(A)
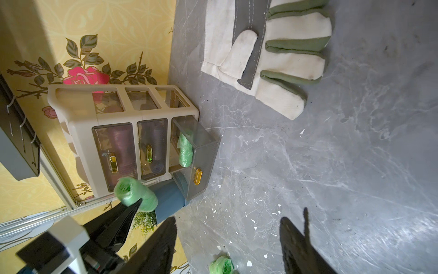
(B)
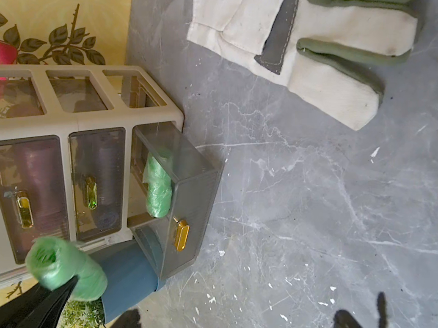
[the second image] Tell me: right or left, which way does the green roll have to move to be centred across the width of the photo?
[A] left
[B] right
B
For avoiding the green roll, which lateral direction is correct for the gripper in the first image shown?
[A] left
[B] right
B
